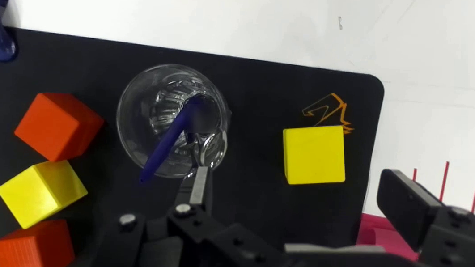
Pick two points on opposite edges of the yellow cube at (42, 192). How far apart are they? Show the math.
True size ≈ 5.1 cm
Edge pixels: (28, 168), (55, 212)
Apparent size = √((55 − 28)² + (212 − 168)²) = 52 px
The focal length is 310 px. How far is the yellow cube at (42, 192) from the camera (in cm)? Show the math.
Distance = focal length × true size ÷ apparent size = 310 × 5.1 ÷ 52 = 30.4 cm
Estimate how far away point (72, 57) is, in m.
0.334
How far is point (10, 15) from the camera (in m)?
0.336
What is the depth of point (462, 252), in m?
0.085
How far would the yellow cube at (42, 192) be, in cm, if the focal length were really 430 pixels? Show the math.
Distance = focal length × true size ÷ apparent size = 430 × 5.1 ÷ 52 = 42.2 cm
